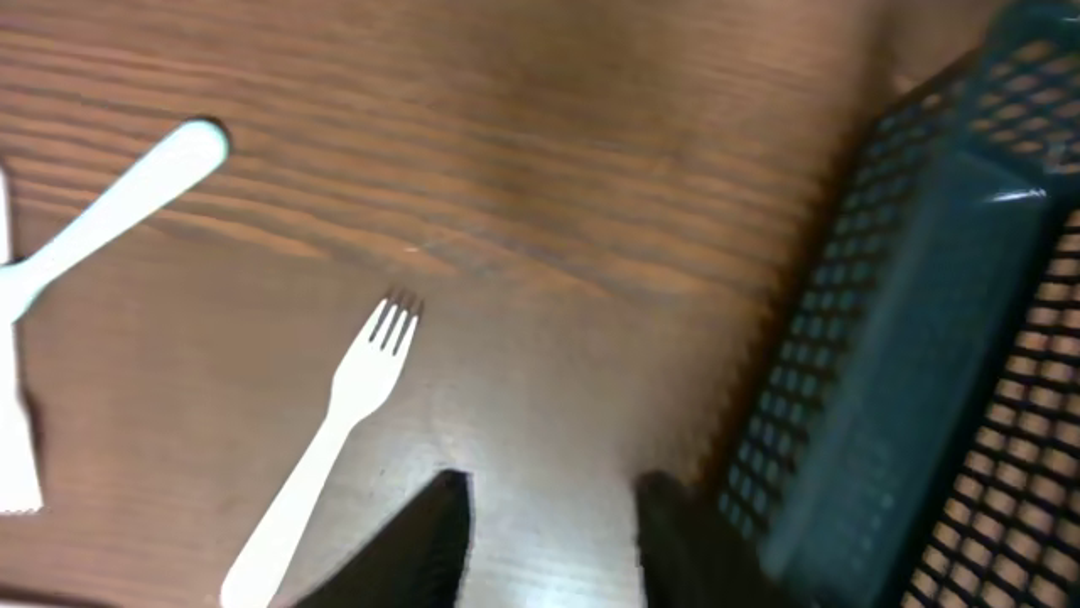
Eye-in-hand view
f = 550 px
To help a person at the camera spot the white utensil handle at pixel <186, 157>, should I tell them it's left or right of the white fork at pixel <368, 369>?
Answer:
left
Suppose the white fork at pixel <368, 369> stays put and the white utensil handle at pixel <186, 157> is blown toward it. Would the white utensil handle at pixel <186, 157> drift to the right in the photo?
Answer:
yes
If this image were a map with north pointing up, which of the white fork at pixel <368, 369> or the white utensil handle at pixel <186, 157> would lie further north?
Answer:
the white utensil handle
